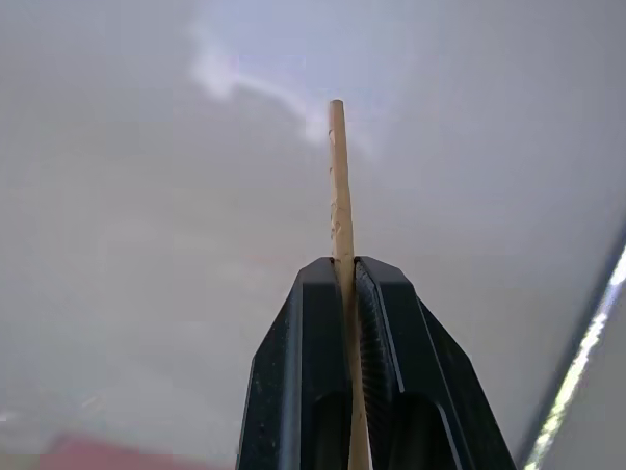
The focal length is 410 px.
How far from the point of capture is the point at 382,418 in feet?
0.22

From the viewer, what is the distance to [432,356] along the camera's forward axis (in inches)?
2.58

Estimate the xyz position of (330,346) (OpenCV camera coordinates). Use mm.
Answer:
(3, 18, 65)

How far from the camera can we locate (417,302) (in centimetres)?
7.3

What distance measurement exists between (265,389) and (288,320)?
1.3 centimetres

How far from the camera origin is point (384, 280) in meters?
0.08

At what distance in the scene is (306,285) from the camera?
0.249 feet

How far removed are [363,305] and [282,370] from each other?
2.4cm

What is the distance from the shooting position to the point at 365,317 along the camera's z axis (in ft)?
0.26

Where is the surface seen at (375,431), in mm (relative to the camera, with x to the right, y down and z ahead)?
(11, 33, 69)

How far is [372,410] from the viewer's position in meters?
0.07

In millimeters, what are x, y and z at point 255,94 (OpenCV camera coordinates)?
(-67, -164, 481)

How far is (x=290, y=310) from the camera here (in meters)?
0.07

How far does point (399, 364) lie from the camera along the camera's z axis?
6.4 centimetres
